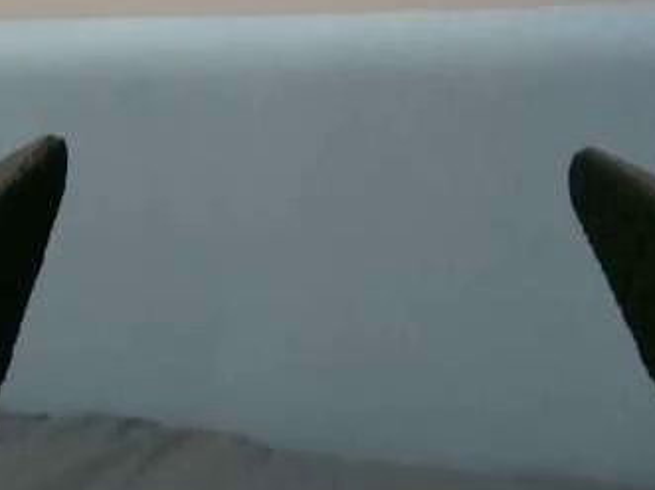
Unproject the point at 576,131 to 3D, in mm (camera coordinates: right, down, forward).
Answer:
(244, -86, 657)

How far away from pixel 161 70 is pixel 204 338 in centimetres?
24.8

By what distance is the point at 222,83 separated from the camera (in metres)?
0.70

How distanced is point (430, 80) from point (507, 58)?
0.08 m

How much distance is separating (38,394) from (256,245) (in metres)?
0.36

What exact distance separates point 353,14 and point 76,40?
0.32m

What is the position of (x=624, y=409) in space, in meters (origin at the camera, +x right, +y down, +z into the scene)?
(0.310, 0.128, 0.726)

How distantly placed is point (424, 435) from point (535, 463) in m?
0.12

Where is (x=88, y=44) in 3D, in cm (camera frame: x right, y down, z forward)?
(-27.9, -17.5, 71.6)

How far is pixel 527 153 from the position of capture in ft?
2.20

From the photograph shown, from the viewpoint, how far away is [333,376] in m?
0.77

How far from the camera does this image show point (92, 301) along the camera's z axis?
2.616 feet

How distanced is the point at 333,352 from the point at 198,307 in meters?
0.17

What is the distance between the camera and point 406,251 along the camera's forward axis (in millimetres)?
716

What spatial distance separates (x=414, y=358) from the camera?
748 millimetres

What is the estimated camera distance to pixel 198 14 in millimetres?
755

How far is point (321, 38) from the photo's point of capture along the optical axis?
0.68 m

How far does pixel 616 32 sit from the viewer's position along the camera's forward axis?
64.3 cm
